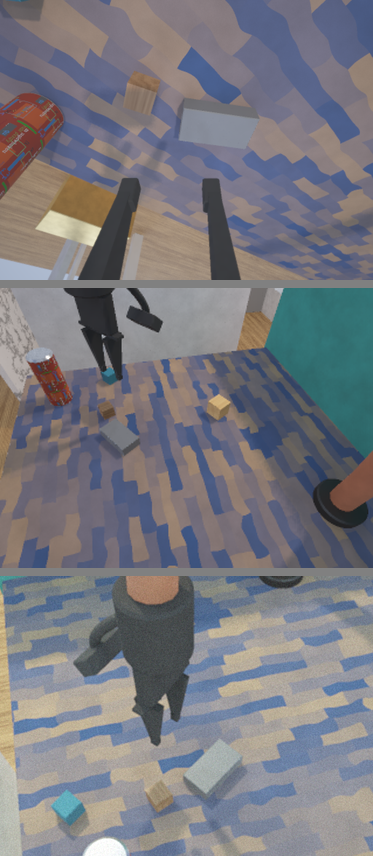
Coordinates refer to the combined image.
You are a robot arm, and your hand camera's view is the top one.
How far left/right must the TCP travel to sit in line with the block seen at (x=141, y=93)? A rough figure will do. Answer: Roughly 0.04m to the left.
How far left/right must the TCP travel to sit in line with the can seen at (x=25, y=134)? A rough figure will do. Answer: Roughly 0.14m to the left.
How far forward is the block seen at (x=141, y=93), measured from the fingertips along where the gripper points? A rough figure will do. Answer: 0.10m.
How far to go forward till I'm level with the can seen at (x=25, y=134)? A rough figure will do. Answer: Around 0.08m to go.
